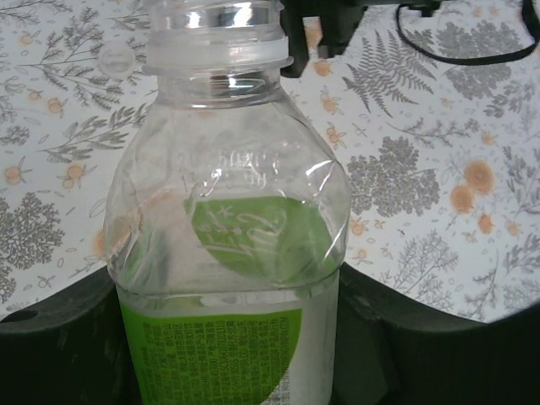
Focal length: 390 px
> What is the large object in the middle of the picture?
A clear plastic bottle
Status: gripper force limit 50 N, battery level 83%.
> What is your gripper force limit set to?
My gripper force limit is set to 50 N.
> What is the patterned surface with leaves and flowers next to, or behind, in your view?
The patterned surface is behind the clear bottle with the green label.
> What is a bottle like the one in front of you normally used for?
It is normally used for holding a drink or other liquid.
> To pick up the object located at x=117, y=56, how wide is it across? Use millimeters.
35 mm
